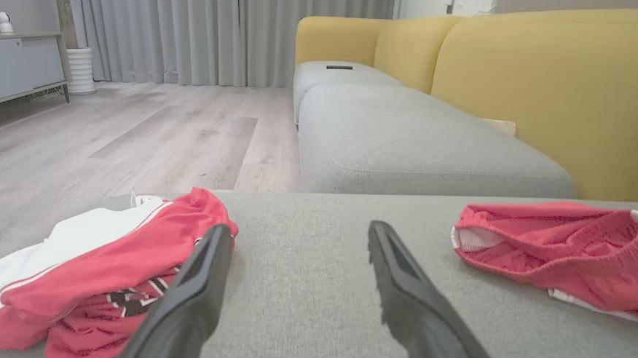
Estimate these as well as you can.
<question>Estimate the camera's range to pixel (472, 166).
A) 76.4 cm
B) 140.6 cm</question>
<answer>A)</answer>
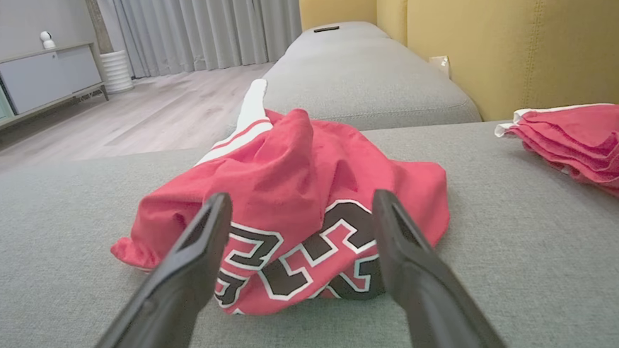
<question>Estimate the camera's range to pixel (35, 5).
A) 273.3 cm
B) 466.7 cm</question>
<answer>A)</answer>
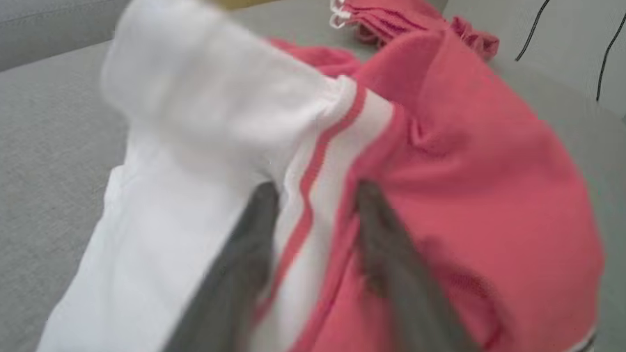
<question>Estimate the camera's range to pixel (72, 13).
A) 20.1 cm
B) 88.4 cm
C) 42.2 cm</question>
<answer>C)</answer>
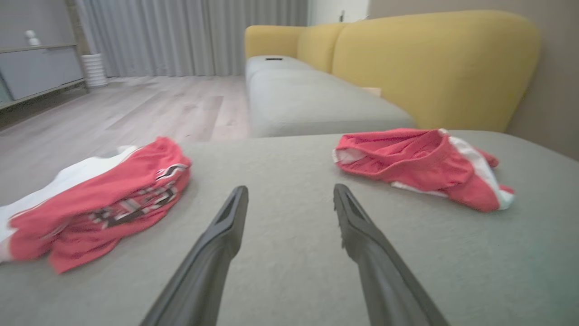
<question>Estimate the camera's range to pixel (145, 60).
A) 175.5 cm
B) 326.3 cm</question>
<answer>B)</answer>
